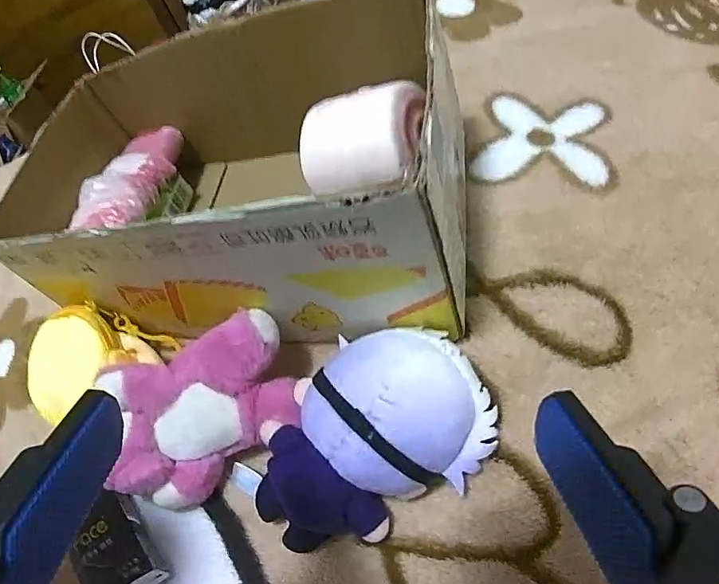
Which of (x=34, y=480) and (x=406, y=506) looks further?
(x=406, y=506)

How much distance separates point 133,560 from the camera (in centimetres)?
19.8

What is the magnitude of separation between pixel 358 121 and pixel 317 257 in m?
0.077

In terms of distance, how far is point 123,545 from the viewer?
20.3cm

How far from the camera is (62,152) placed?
270 millimetres

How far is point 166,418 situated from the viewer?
0.208 m

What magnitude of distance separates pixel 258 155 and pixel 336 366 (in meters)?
0.197

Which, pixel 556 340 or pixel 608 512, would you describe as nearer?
pixel 608 512

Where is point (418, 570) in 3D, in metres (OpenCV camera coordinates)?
(0.027, 0.119, 0.186)

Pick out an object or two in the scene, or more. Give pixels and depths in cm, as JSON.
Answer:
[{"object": "purple-haired doll", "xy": [379, 426], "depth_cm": 17.4}, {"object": "open cardboard box", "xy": [251, 258], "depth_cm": 18.2}, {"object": "black tissue pack", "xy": [115, 554], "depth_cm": 19.9}, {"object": "yellow plush", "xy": [64, 362], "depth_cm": 23.9}, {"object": "beige flower carpet", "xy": [689, 243], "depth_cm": 21.3}, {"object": "pink bear plush", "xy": [195, 409], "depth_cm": 20.9}]

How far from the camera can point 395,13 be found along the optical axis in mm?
224

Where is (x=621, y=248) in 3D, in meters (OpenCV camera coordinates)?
(0.133, -0.020, 0.224)

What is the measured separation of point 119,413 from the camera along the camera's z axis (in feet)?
0.339

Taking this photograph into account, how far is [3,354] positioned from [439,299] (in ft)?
1.128

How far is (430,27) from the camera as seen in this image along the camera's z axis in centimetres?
17.8

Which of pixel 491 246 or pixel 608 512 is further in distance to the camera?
pixel 491 246

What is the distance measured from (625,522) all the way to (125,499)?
0.246 meters

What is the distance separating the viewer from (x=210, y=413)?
21.0 centimetres
